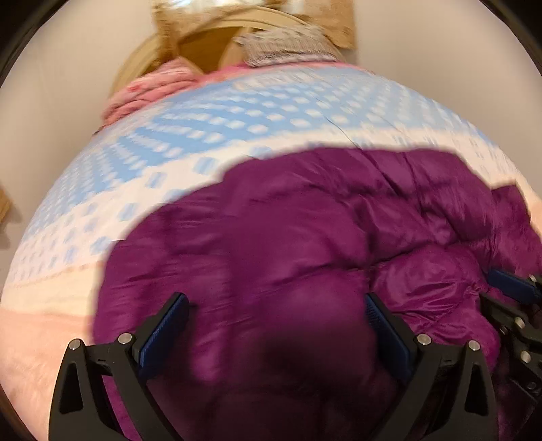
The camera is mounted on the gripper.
What's the depth of pixel (259, 76) in this frame? In inches, please. No need to be exact. Spell it out.
Twenty-five inches
Note to self: check how much farther pixel (391, 92) is from the camera than pixel (375, 337). In inches, please. No need to be exact. Spell it out.
Fourteen inches
What depth would a depth sensor at the camera report for pixel (315, 128)? In inches, please. No need to be exact. Spell it out.
Eleven inches
How much distance separates the camera from pixel (323, 279)? In inches, please. No need to be exact. Spell it out.
Four inches
camera to pixel (169, 75) distance pls
In inches, please. No need to be exact. Spell it out.
Thirty inches
